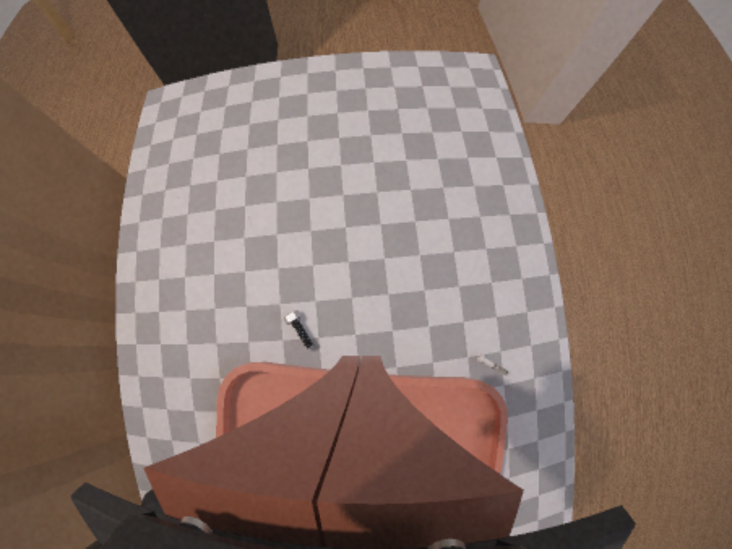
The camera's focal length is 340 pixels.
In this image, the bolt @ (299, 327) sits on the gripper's left.
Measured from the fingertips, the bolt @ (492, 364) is 10 inches away.
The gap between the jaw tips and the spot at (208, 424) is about 11 inches.
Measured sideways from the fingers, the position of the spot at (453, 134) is 4 inches right.
